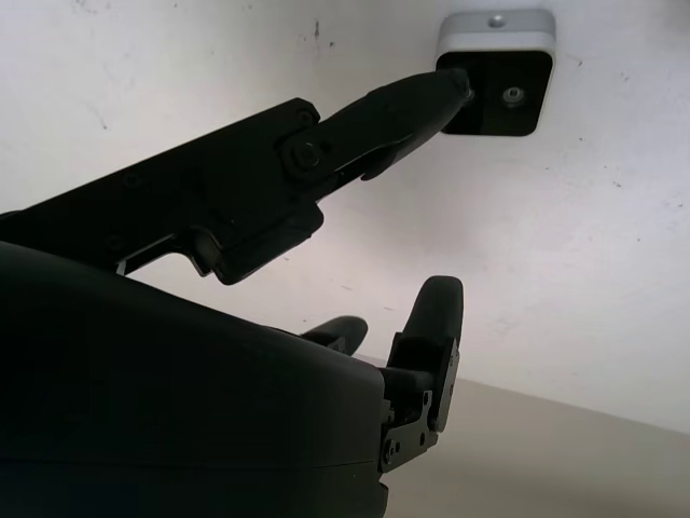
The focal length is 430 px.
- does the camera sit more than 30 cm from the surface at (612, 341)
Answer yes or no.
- Yes
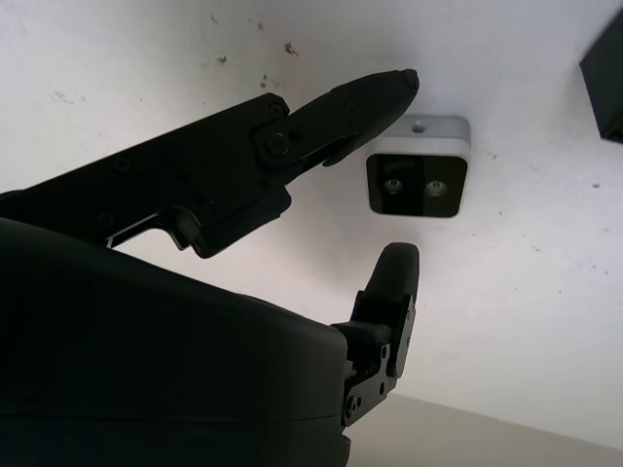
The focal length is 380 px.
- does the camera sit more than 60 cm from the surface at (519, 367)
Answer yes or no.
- No
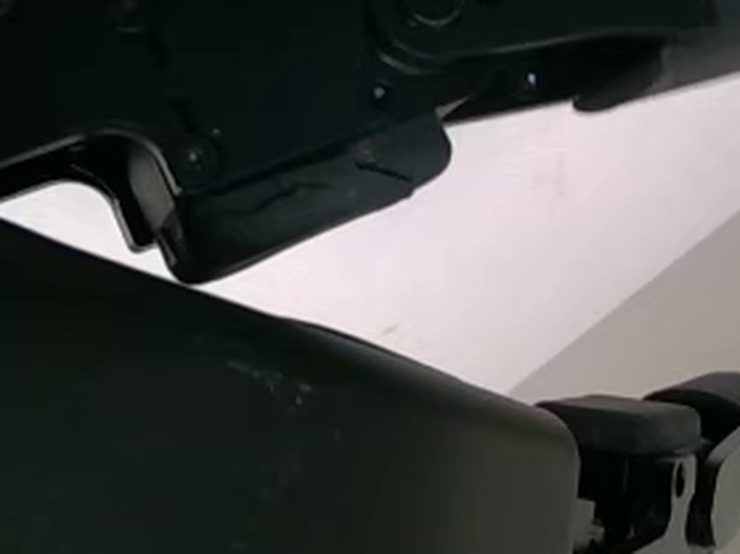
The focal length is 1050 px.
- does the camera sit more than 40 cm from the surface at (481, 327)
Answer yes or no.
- Yes
